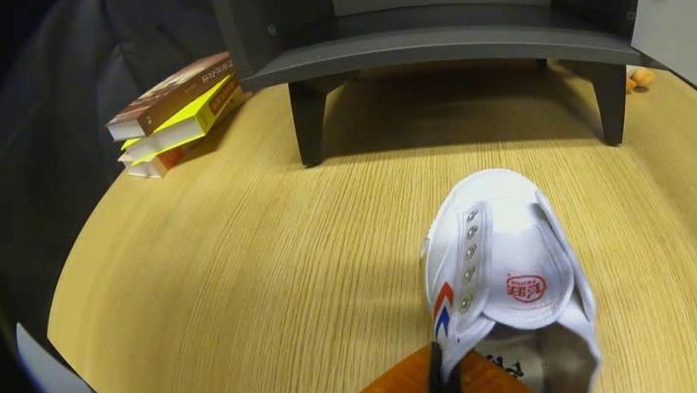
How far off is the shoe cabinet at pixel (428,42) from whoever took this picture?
22.1 centimetres
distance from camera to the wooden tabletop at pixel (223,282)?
26.4 centimetres
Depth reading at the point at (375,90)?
46.3 centimetres
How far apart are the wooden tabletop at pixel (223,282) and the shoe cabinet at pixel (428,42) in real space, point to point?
28.1 centimetres
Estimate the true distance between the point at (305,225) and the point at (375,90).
28.5 centimetres
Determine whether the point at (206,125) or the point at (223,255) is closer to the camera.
the point at (223,255)
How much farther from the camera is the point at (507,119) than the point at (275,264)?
6.3 centimetres
